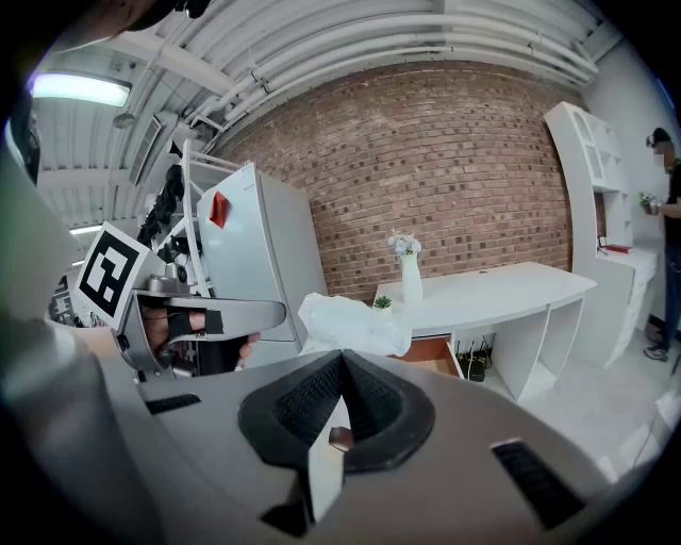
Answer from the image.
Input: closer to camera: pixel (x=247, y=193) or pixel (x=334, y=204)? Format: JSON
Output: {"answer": "pixel (x=247, y=193)"}
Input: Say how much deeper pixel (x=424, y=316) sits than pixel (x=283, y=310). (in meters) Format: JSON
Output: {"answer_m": 0.44}
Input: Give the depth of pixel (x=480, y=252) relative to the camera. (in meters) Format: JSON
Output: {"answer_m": 0.93}
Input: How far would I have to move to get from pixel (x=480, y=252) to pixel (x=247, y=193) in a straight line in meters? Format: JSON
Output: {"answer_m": 1.46}
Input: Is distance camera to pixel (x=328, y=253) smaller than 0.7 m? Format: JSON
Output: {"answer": false}
